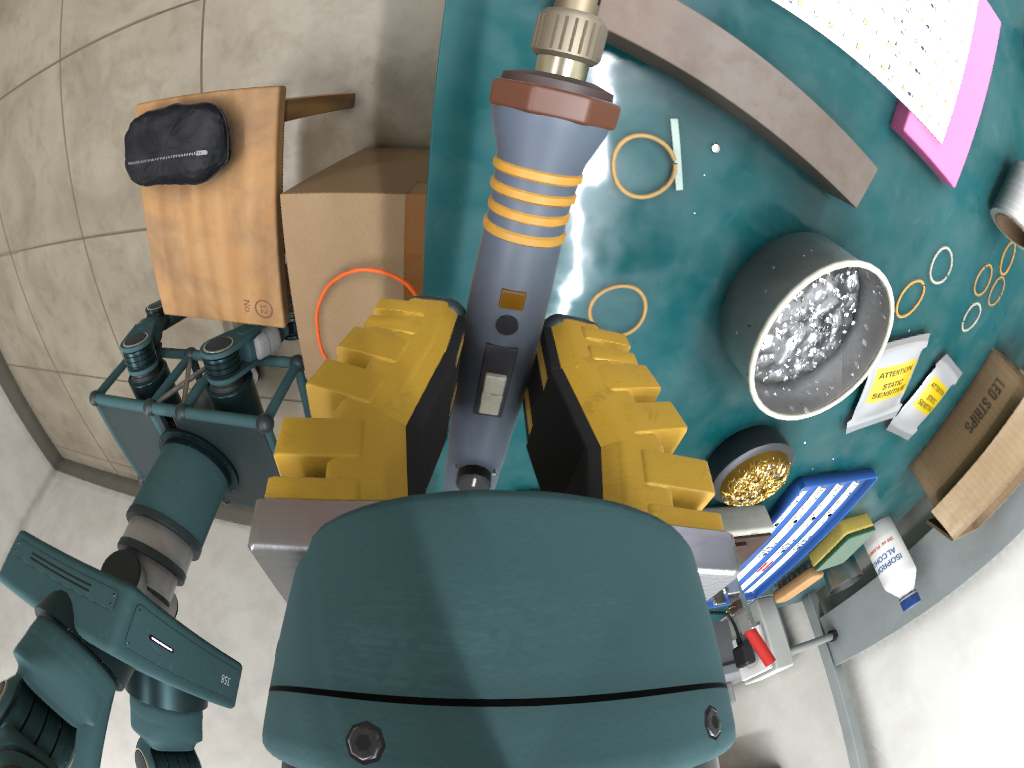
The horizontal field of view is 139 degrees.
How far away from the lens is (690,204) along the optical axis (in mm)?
183

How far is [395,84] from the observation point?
70.0 centimetres

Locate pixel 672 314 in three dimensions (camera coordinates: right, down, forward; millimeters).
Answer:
(91, -39, 224)

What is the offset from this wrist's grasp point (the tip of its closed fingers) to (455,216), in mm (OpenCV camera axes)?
(-22, -76, 68)

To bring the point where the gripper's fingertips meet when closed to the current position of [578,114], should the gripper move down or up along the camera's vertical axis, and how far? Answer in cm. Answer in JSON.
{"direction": "up", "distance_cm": 4.7}

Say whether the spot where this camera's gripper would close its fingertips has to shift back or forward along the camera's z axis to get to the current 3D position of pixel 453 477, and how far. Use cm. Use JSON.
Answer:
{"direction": "forward", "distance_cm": 2.9}

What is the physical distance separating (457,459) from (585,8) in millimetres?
133

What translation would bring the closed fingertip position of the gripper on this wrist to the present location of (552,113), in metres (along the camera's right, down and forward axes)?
(0.012, -0.047, -0.051)

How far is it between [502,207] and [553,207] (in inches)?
0.44

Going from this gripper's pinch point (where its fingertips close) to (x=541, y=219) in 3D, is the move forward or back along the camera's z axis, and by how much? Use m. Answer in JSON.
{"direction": "back", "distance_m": 0.033}

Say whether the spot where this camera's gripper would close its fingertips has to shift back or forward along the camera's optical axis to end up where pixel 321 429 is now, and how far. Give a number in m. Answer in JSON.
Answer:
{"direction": "back", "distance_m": 0.050}

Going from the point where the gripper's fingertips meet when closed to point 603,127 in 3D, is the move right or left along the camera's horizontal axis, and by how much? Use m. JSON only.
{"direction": "right", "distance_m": 0.023}

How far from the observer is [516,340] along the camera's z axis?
106 millimetres

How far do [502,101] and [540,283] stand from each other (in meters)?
0.043

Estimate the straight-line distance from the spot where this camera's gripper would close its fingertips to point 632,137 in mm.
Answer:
130

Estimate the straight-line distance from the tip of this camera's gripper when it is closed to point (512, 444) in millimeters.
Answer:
174

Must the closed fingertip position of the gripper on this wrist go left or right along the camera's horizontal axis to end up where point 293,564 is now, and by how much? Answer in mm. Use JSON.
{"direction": "left", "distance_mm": 28}

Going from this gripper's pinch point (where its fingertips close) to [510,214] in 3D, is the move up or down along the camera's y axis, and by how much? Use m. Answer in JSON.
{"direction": "up", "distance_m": 0.034}

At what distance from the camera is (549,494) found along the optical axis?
47mm

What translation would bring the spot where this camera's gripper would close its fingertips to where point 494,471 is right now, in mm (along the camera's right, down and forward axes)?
(-1, 33, 24)
